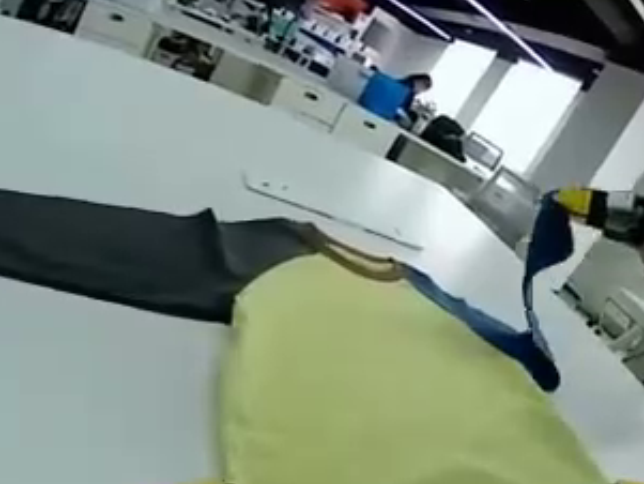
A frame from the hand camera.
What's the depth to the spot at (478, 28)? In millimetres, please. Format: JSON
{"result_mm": 5808}
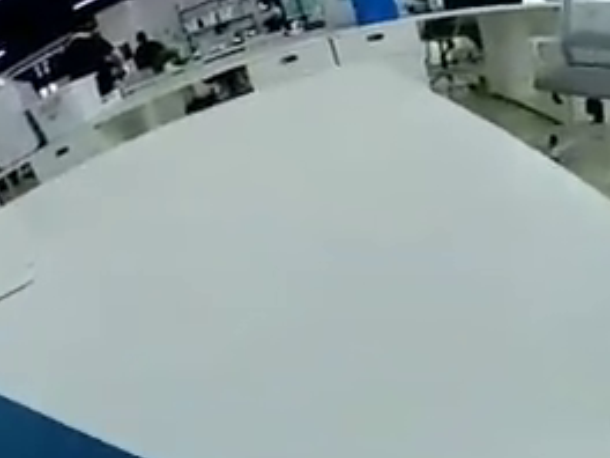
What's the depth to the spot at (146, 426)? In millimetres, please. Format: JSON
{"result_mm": 199}
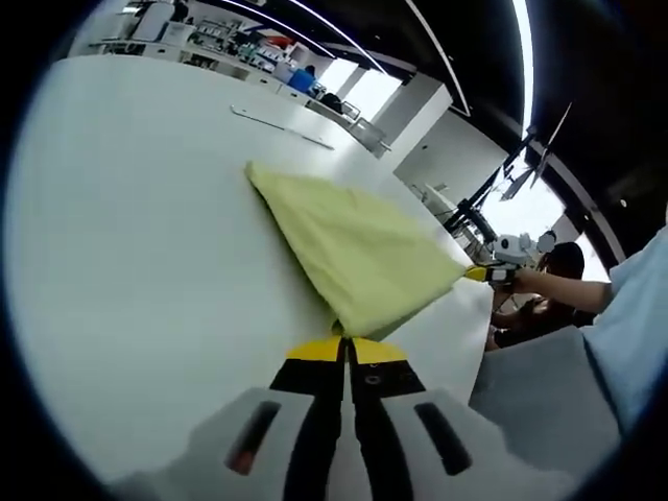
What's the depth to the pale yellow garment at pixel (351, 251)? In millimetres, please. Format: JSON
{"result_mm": 213}
